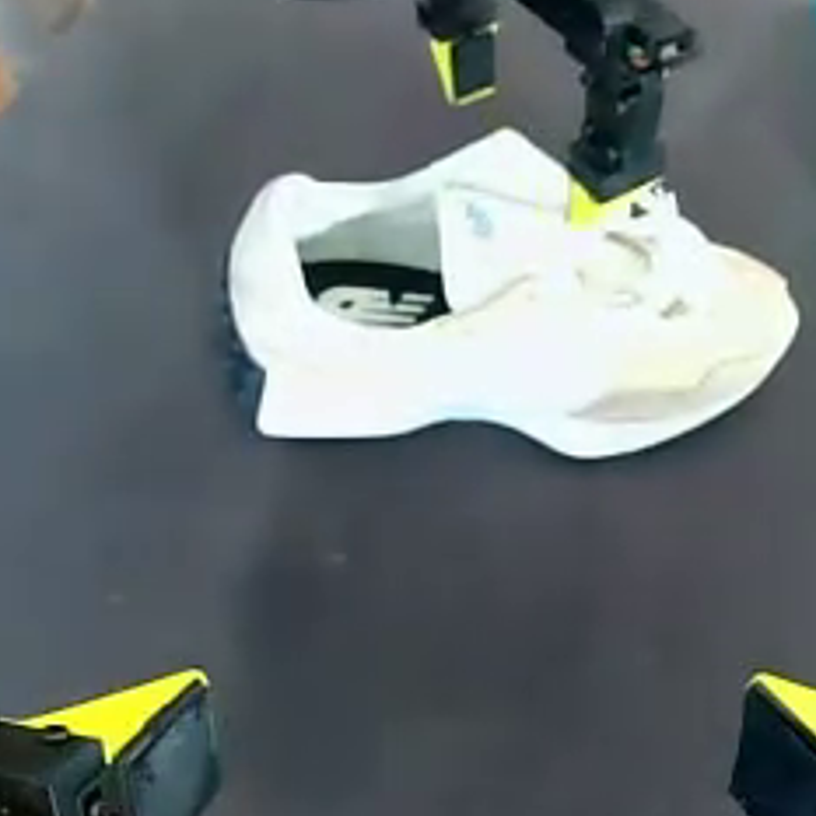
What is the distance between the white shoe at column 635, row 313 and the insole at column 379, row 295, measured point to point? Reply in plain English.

Best guess: 12.0 cm.

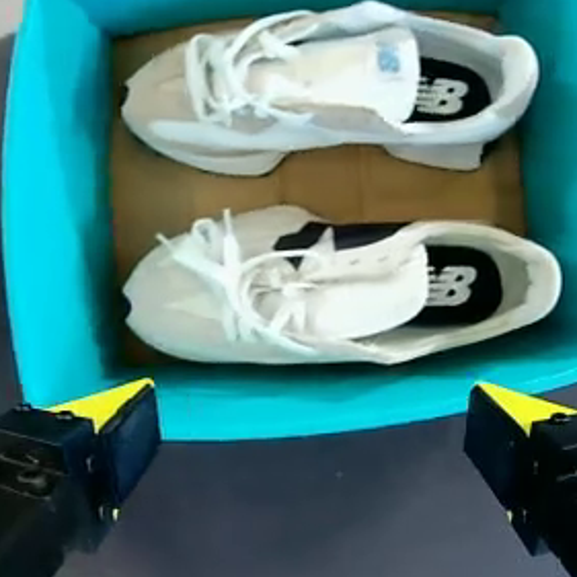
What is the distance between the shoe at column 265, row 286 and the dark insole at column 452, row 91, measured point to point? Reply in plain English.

Best guess: 19.3 cm.

